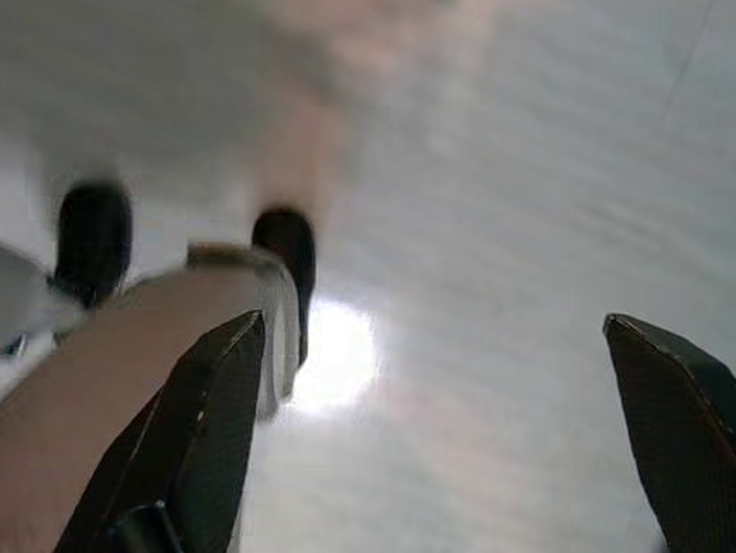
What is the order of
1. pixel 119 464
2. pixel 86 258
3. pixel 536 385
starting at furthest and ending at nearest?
pixel 536 385 → pixel 86 258 → pixel 119 464

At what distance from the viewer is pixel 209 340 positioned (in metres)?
0.098

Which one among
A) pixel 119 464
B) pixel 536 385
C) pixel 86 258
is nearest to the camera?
pixel 119 464

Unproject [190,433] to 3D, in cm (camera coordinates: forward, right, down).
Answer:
(7.8, -2.4, 2.1)

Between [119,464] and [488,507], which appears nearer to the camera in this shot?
[119,464]

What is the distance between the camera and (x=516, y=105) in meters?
0.599

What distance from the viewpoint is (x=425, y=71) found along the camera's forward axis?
23.07 inches

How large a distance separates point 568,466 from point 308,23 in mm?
575

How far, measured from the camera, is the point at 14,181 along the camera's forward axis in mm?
580

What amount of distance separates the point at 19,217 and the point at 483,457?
56.2 centimetres

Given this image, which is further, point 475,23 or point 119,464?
point 475,23

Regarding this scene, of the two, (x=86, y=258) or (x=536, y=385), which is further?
(x=536, y=385)

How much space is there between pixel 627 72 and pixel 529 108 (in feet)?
0.384

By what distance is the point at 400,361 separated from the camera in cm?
64.2

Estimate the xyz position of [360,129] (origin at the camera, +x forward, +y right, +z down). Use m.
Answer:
(0.592, -0.007, -0.153)

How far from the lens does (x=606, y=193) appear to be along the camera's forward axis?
62.5 cm

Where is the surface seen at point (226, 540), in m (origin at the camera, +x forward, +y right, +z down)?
(0.088, -0.021, 0.040)

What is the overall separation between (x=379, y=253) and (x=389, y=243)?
0.015 metres

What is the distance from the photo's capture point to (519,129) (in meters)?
0.604

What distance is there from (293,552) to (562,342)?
1.284 feet

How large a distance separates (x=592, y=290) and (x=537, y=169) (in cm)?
15.5

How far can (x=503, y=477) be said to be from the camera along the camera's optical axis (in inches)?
26.54

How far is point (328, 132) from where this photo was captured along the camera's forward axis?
0.590 metres
